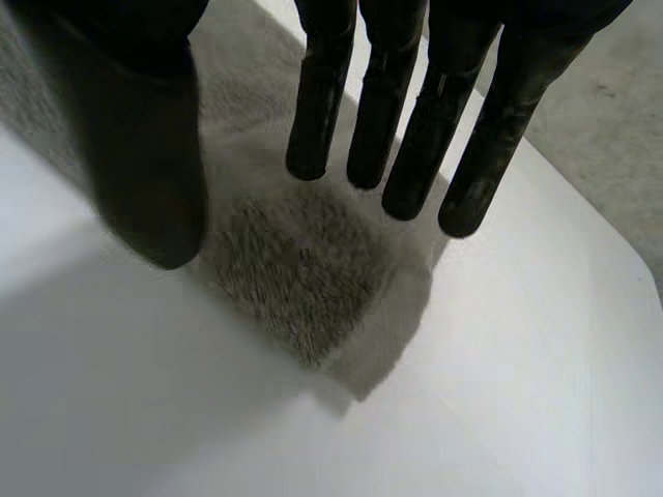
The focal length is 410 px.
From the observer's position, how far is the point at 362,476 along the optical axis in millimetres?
169

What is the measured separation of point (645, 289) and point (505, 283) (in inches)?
12.35

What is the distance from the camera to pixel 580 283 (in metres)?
0.416

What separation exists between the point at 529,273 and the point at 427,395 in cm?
21.0

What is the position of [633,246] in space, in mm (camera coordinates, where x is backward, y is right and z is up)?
(-591, 447, -3)

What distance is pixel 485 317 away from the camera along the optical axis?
0.283 m

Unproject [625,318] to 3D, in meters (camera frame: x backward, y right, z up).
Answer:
(-0.420, 0.309, -0.076)

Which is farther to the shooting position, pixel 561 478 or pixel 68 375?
pixel 561 478

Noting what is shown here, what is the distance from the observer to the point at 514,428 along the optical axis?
23.5cm

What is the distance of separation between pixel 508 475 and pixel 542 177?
0.443 metres

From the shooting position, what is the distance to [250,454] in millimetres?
151

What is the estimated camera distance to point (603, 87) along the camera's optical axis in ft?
1.759

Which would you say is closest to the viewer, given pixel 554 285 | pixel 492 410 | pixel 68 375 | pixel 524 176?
pixel 68 375

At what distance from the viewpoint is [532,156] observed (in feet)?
1.876

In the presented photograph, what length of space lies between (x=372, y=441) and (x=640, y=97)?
0.584 metres

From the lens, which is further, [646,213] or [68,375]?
[646,213]

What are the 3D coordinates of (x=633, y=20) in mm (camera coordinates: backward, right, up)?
(-496, 375, 276)

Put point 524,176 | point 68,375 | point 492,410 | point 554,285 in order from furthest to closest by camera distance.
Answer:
point 524,176, point 554,285, point 492,410, point 68,375

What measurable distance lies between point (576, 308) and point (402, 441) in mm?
271

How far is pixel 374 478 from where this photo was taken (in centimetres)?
17.2

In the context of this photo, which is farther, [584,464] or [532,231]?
[532,231]

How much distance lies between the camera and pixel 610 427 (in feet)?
0.956

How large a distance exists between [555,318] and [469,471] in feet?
0.632
